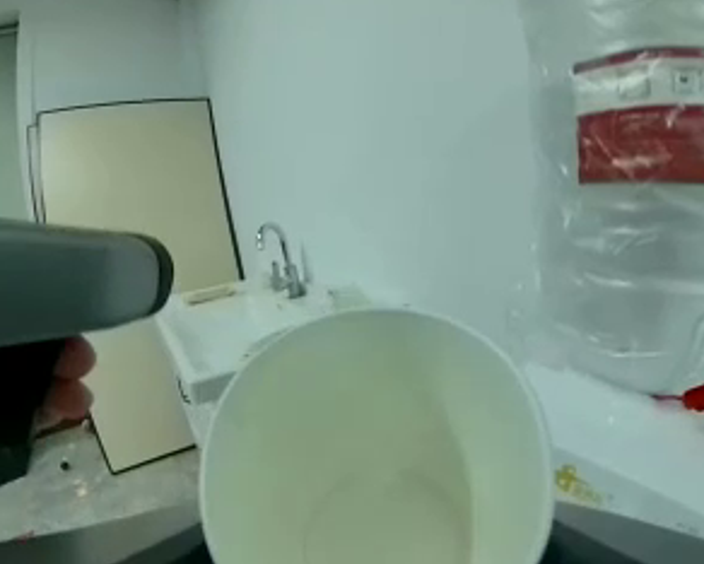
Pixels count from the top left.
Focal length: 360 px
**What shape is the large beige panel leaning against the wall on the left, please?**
The beige panel is rectangular.

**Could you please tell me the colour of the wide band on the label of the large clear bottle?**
The wide band on the label is red.

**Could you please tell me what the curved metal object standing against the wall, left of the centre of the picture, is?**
A faucet

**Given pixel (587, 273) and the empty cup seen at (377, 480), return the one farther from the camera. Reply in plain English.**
In terms of distance to the camera, between pixel (587, 273) and the empty cup seen at (377, 480) the larger belongs to pixel (587, 273).

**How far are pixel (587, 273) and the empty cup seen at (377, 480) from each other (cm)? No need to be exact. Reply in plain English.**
Straight-line distance, pixel (587, 273) to the empty cup seen at (377, 480): 27 cm.

